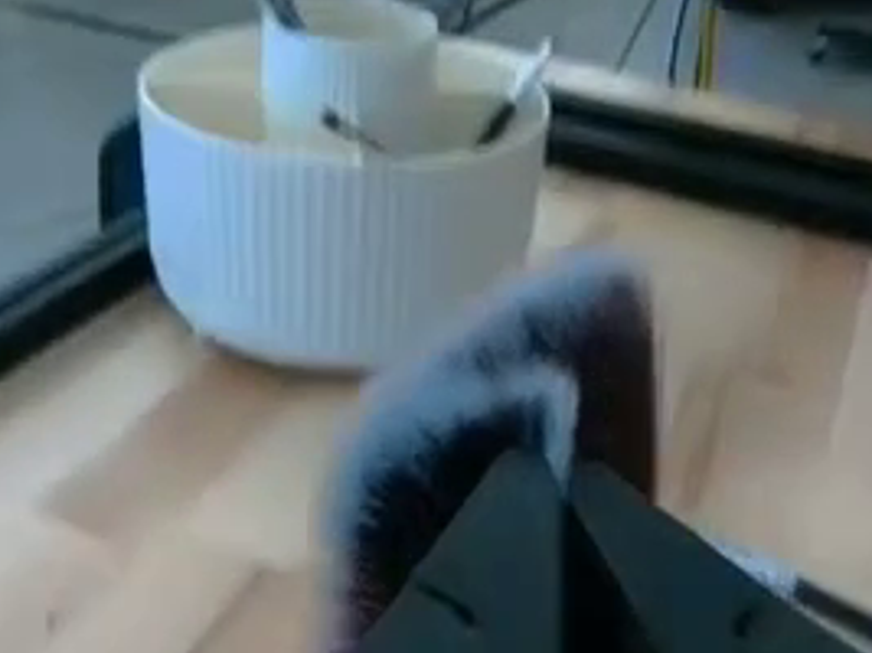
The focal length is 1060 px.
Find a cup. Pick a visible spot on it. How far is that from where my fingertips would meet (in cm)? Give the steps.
Where the fingertips would meet: at (571, 504), depth ≈ 11.0 cm
Cup: at (351, 63), depth ≈ 35.6 cm
Ahead = object depth − fingertip depth = 35.6 − 11.0 = 24.6 cm
Right of the fingertips ≈ -5.1 cm
Down from the fingertips ≈ -10.5 cm
Total distance = √(ahead² + right² + down²) = √(24.6² + (-5.1)² + (-10.5)²) = 27.2 cm
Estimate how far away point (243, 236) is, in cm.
34.6
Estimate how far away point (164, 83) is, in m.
0.38
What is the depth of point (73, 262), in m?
0.41
